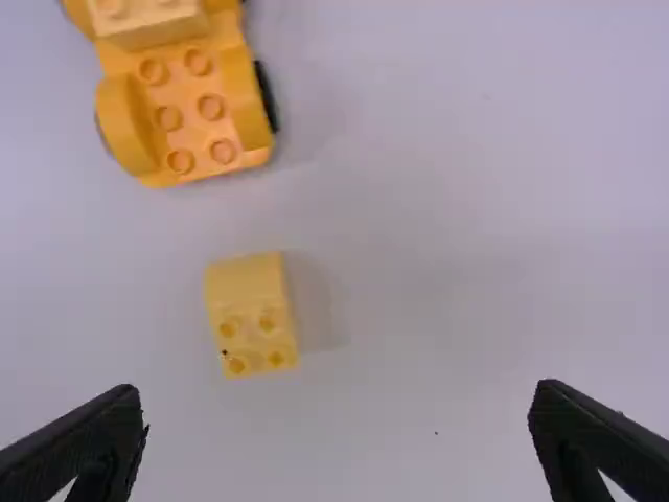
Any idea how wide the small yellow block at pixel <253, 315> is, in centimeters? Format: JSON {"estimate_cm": 3.2}
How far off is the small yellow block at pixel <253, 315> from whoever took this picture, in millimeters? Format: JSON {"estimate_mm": 160}
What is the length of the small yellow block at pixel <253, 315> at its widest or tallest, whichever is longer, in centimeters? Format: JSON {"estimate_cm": 4.8}
